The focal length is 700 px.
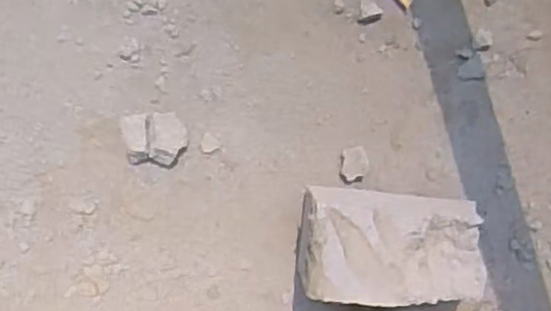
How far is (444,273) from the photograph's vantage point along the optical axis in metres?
0.474

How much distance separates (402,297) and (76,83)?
0.889 ft

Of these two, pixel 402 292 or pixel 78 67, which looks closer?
pixel 402 292

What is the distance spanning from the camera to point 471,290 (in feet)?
1.558

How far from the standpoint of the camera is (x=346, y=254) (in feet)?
1.460

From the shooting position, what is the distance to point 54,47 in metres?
0.506

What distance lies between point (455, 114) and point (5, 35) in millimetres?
335

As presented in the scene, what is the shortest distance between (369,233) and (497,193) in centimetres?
14.6

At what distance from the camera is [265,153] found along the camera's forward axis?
520mm

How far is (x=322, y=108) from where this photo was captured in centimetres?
52.4

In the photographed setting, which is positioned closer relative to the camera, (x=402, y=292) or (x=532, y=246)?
(x=402, y=292)

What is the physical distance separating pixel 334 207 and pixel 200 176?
118mm

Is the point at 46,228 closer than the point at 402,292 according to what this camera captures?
No

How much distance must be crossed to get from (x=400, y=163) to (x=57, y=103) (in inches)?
10.00

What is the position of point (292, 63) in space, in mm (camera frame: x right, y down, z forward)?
(13, -69, 524)

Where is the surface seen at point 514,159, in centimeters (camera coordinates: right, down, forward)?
(18.8, 0.3, 54.1)

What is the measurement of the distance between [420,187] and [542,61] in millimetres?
143

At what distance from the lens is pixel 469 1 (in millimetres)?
540

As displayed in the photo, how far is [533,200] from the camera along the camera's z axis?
21.28 inches

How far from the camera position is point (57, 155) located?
1.652 feet

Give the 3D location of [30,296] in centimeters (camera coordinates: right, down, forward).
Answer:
(-17.0, 9.8, 49.8)
